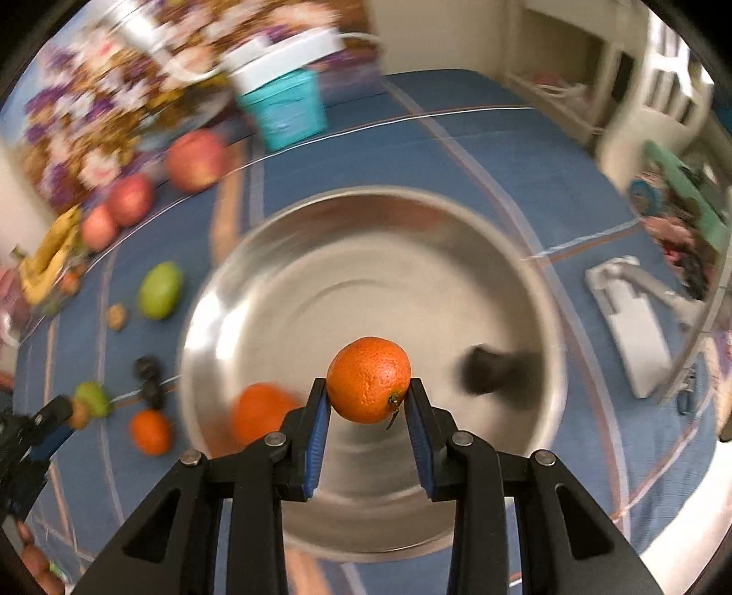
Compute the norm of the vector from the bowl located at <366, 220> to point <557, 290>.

5.7 inches

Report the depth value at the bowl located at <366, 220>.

7.5 inches

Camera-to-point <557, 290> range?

6.5 inches

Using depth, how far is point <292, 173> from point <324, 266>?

4.6 inches

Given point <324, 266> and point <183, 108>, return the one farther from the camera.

point <183, 108>

